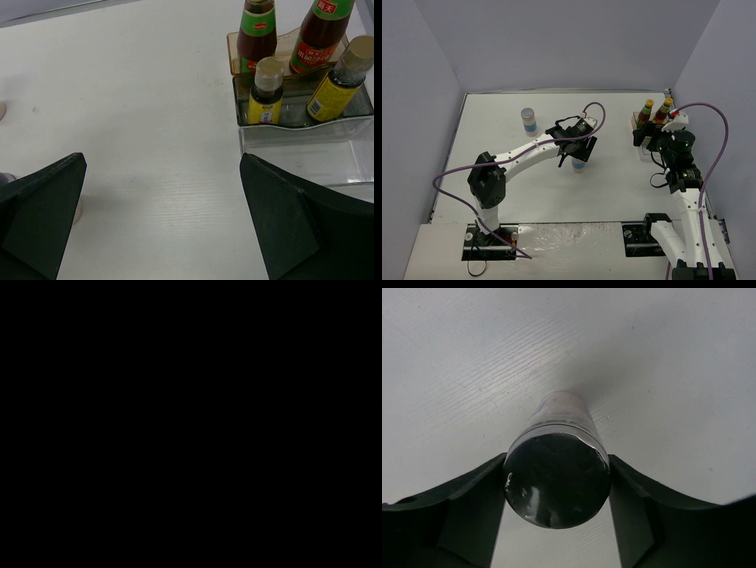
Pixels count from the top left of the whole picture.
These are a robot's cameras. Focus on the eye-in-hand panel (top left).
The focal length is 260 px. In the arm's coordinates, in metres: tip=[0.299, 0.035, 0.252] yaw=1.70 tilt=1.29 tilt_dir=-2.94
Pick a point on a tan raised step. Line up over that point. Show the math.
Tan raised step: at (233, 51)
Spot straight below the gripper: (207, 205)
Gap right in the image: about 0.062 m
Gap up in the image: about 0.212 m
Image right, in the arm's axes = (cos(yaw), sin(yaw)) = (cos(1.70), sin(1.70)) = (-0.129, 0.992)
Image up, in the arm's axes = (-sin(yaw), cos(yaw)) = (-0.992, -0.129)
Move = gap right * image right + gap up * image up = 0.062 * (-0.129, 0.992) + 0.212 * (-0.992, -0.129) = (-0.218, 0.034) m
Target = tip + move = (0.299, 0.035) + (-0.218, 0.034) = (0.081, 0.069) m
Distance to move = sqrt((-0.218)^2 + 0.034^2) = 0.221 m
Lined up to begin with (within 0.02 m)? 0.221 >= 0.02, so no
